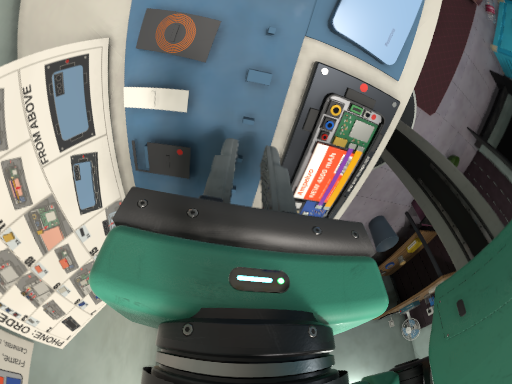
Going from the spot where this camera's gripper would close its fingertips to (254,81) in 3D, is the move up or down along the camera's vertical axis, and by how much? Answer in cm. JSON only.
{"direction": "up", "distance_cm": 6.5}

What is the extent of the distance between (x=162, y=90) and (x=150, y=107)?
2.2 centimetres

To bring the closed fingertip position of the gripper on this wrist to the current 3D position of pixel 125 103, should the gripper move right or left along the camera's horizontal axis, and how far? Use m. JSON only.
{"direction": "left", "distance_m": 0.127}

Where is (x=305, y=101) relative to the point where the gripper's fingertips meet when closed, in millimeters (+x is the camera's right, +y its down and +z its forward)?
(52, -52, 8)

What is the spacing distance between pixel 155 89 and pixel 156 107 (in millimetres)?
19

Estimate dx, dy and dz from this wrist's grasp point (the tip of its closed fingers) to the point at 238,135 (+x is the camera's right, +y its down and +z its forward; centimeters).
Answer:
(-1.3, -2.6, 3.8)

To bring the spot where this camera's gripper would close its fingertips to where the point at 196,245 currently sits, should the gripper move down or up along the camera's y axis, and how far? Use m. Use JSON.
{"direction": "down", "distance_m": 0.050}

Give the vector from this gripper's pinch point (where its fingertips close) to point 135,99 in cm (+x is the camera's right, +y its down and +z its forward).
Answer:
(-11.4, -5.9, -0.5)

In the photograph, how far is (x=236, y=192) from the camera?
0.251m

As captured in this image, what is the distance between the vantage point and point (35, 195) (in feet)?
0.368

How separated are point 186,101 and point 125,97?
0.222ft

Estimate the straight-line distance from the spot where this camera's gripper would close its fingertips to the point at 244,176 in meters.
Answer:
0.075

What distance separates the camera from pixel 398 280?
1875 mm

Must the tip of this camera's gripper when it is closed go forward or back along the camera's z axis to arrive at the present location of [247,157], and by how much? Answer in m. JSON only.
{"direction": "forward", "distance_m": 0.056}

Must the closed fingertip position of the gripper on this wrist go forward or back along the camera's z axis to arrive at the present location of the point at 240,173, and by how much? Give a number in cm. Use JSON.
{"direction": "forward", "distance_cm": 7.1}

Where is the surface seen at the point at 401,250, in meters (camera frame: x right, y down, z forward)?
(1.465, 0.589, 1.562)

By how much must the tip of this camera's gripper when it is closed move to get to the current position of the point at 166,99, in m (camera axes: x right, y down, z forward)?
(-0.080, -0.055, -0.001)

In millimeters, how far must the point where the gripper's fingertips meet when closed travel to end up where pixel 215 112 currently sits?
61

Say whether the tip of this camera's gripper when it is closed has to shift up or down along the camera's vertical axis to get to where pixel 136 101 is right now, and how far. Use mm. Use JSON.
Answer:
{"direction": "up", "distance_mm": 57}

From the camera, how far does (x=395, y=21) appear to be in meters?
0.104
